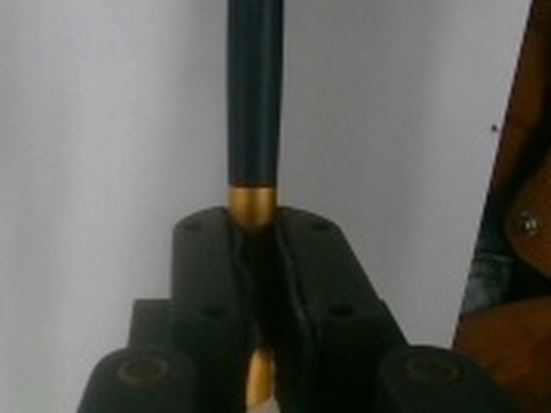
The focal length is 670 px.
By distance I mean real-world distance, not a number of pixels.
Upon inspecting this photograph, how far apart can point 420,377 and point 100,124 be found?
111mm

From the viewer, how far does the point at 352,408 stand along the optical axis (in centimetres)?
7.6

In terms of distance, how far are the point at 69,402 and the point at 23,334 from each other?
0.069 ft

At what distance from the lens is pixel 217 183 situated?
16.7 cm

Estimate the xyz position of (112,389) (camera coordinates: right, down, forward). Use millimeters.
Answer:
(-17, 19, 66)

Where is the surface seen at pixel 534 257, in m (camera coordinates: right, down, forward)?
(0.088, 0.018, 0.243)

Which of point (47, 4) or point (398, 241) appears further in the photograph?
point (398, 241)

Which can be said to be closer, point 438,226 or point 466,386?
point 466,386

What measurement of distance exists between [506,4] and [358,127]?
1.98 inches

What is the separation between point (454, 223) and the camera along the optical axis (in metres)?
0.185

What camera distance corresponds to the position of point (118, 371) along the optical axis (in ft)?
0.226

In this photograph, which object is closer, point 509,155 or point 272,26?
point 272,26

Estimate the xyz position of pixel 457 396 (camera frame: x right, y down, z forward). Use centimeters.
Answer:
(1.7, 1.8, 6.7)

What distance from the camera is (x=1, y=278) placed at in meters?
0.155

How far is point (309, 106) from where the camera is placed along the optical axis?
0.560 ft

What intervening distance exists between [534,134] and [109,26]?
155 millimetres

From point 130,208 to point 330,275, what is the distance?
3.39 inches

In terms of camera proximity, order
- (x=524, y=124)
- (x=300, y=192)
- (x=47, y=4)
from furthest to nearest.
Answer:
(x=524, y=124), (x=300, y=192), (x=47, y=4)

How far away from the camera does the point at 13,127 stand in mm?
152

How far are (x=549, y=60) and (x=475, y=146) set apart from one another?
2.84 inches

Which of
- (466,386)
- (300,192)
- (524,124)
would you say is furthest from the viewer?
(524,124)

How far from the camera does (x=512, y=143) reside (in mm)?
244

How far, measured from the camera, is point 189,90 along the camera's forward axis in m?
0.162
